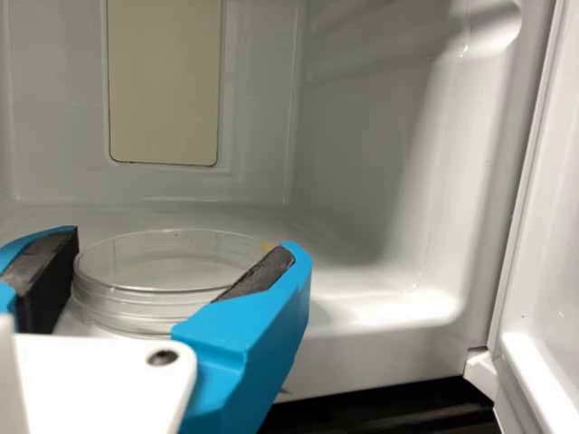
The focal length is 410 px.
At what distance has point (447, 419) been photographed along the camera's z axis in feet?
0.472

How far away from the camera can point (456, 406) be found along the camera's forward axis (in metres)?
0.148

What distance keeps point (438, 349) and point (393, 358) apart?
0.056 ft

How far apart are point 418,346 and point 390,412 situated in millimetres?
26

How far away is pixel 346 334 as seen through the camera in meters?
0.133

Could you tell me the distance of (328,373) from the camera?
0.135 meters

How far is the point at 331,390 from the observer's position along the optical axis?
13.8 centimetres

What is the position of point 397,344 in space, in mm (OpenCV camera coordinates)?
(37, 43, 138)

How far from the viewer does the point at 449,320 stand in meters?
0.141

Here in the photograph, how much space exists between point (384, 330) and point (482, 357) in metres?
0.041

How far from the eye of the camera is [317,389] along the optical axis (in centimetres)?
13.6

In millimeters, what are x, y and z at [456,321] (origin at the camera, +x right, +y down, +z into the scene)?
(58, 36, 142)

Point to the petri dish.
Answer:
[162, 260]

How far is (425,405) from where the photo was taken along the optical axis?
14.6cm
